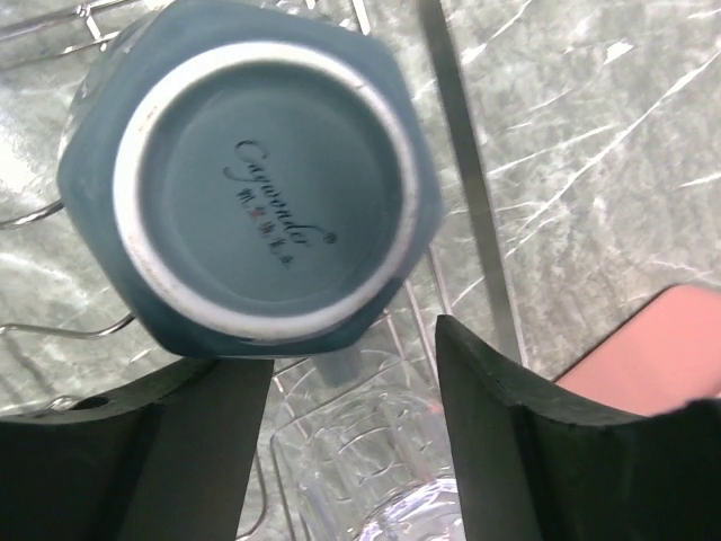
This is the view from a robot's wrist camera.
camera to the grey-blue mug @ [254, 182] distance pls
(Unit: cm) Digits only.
6.8
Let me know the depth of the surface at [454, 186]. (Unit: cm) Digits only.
24.1
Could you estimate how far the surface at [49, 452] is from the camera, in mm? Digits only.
48
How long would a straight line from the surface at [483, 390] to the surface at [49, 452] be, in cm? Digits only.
6.9
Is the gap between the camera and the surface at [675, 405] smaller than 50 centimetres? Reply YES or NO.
YES
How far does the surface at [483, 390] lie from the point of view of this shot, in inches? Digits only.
3.4
